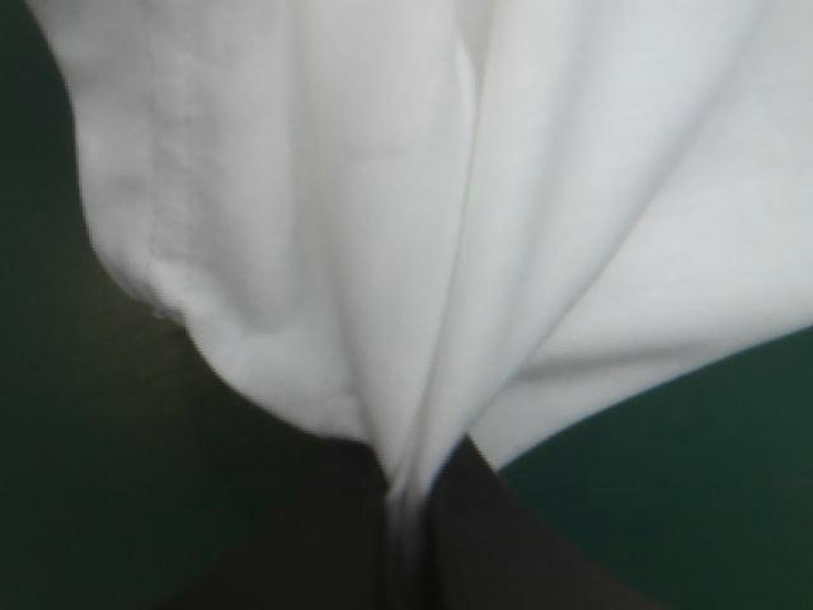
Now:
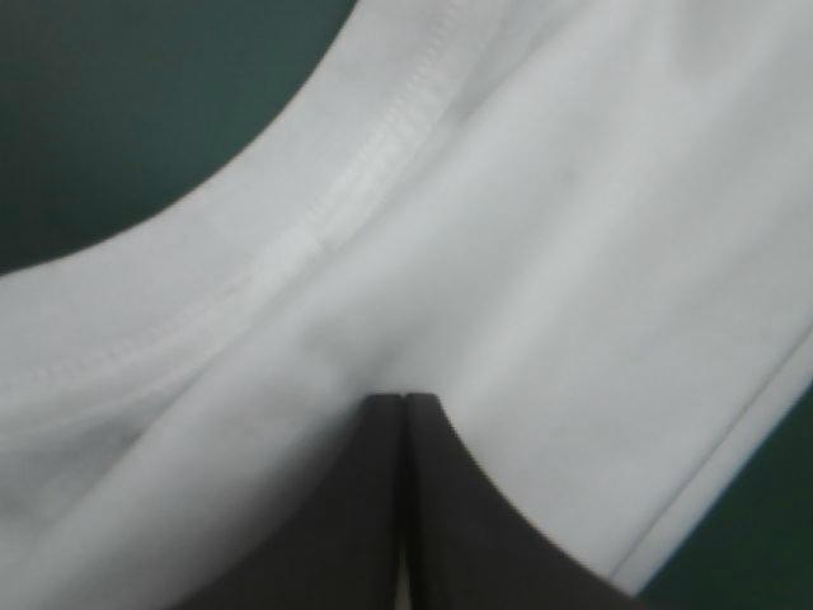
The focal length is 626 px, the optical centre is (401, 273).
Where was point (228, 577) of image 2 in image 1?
on the gripper
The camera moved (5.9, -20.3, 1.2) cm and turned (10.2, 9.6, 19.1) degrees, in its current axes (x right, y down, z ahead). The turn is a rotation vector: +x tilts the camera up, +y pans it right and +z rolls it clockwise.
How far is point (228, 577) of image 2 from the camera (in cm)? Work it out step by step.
In image 1: it moves with the camera, so can't triangulate
Depth ~ 6.4 cm
